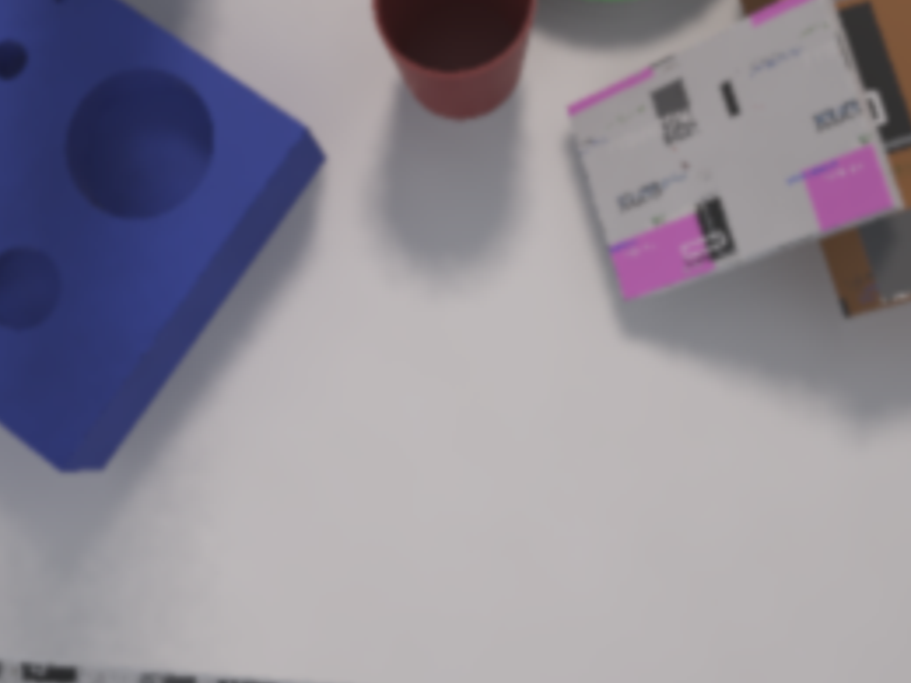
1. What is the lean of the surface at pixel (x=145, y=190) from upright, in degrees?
about 90 deg
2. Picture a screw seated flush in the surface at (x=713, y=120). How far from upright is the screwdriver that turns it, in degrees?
about 32 deg
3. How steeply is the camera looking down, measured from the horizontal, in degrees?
about 83 deg
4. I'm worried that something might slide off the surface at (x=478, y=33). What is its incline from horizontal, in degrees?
about 0 deg
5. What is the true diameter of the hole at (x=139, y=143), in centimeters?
about 5 cm
